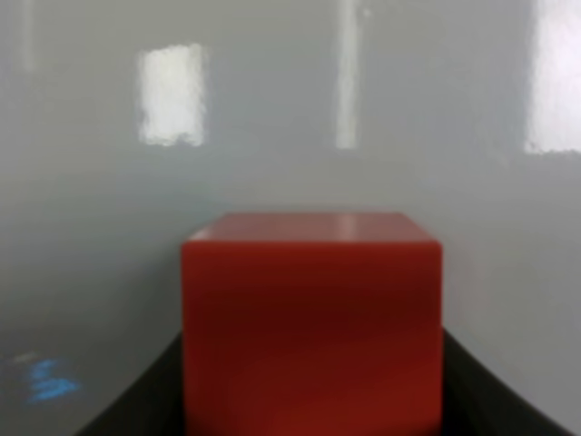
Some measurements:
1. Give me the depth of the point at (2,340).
Close to 0.133 metres.
